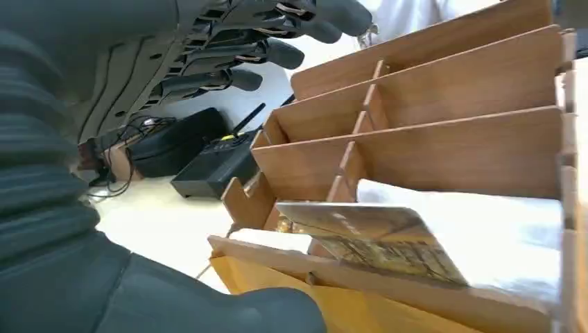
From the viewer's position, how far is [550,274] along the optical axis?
100 millimetres

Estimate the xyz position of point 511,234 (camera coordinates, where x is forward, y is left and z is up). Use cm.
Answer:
(12.0, -8.8, -2.6)

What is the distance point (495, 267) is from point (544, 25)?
13.5 centimetres

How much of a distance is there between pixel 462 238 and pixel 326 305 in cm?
7.5

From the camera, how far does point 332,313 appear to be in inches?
6.23

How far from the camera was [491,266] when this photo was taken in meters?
0.111

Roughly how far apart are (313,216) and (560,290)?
0.075 meters

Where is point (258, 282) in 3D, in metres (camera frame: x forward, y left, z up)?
(0.197, 0.023, -0.074)

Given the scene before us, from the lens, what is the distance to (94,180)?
42.06 inches

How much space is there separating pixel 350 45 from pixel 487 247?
0.495m

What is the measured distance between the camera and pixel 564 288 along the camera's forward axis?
8.6cm

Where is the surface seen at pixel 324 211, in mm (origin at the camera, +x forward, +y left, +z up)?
(97, -10, -14)

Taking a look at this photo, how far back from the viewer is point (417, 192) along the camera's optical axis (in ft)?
0.524

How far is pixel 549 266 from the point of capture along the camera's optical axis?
103mm

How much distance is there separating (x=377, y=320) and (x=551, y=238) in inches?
3.06

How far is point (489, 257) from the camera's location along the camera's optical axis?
11.5 centimetres

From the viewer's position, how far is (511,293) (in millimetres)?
95
